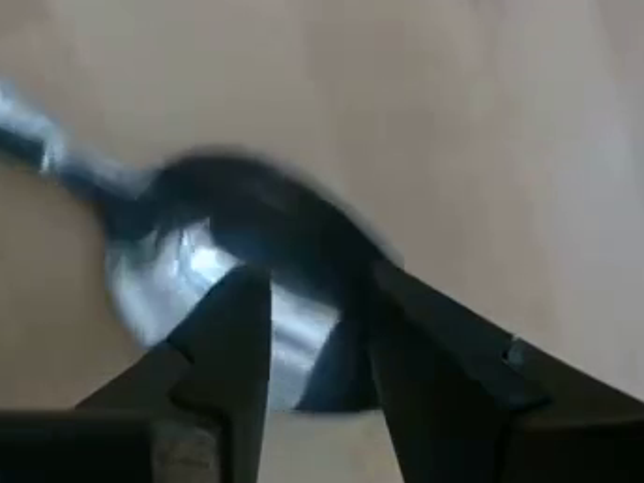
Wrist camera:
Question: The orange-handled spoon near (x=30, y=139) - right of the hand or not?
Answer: No

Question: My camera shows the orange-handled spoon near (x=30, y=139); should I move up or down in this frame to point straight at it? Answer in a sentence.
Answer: In the camera picture, the vertical way to aim at the orange-handled spoon near (x=30, y=139) is up.

